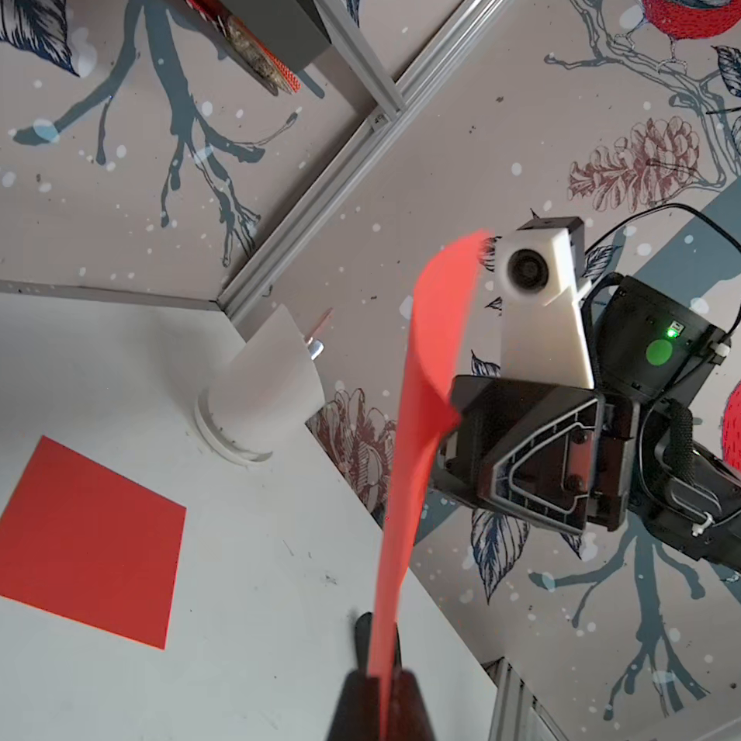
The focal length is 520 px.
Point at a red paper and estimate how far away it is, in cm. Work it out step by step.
Position in the image: (82, 547)
Endpoints: (65, 617), (130, 481)
Size in the image = √((130 − 65)² + (617 − 481)²) = 151 px
Actual size ≈ 13.4 cm
Distance = focal length × actual size / size in the image = 520 × 13.4 / 151 = 46.1 cm
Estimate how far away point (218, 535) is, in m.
0.548
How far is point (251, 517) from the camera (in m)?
0.607
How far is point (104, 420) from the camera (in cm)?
53.0
